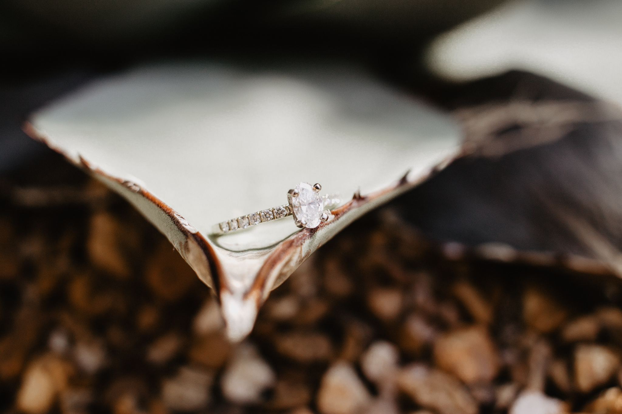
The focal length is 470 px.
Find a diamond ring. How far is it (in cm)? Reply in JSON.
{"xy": [295, 207], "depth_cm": 7.3}
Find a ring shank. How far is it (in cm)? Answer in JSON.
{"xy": [267, 215], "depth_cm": 7.6}
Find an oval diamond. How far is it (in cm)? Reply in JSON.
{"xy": [307, 206], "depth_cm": 7.1}
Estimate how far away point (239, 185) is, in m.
0.079
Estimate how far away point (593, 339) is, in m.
0.110
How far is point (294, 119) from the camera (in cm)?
10.0
